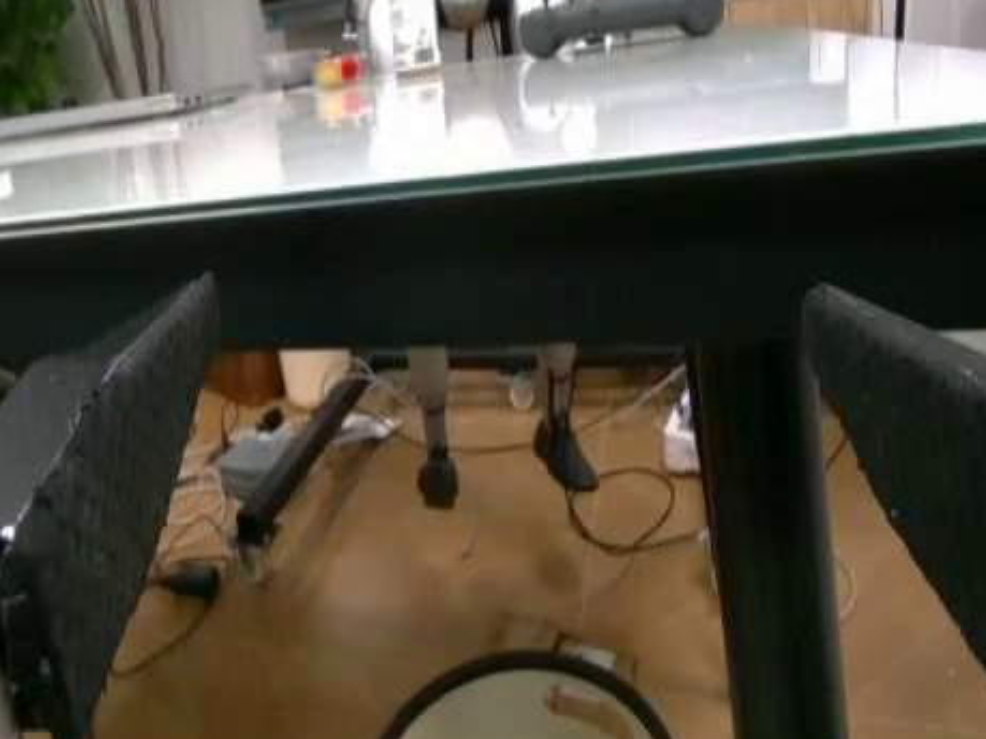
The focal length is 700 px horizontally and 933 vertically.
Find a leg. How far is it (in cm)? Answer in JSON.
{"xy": [752, 387], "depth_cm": 24.9}
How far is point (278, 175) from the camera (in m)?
0.273
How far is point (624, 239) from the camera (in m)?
0.209
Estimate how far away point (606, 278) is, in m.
0.215
